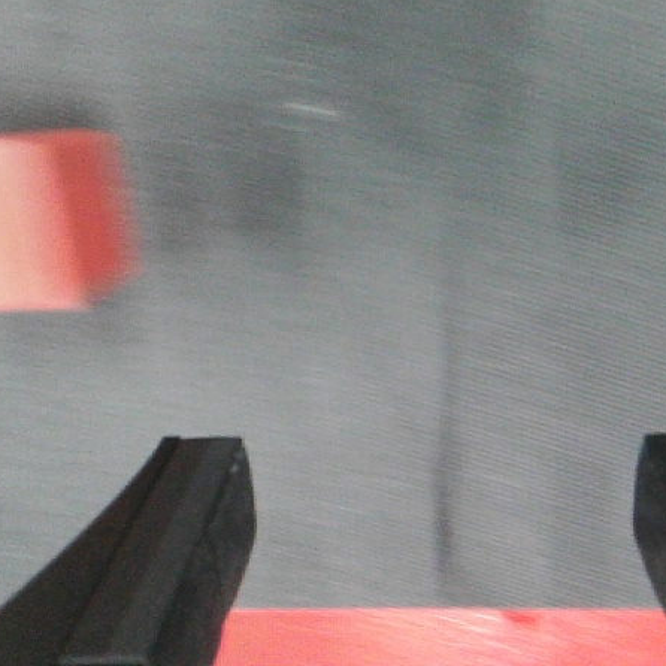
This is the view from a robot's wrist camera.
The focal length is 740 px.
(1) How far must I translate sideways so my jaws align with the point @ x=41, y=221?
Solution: That's 7.8 cm left.
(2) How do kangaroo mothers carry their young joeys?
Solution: Kangaroo mothers carry their young joeys in a pouch on their belly.
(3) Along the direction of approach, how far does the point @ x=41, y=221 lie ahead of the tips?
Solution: Something like 4.1 cm.
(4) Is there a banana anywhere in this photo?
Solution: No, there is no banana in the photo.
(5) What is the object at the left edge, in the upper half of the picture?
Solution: A red block
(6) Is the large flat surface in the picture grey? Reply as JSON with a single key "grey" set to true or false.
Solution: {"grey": true}
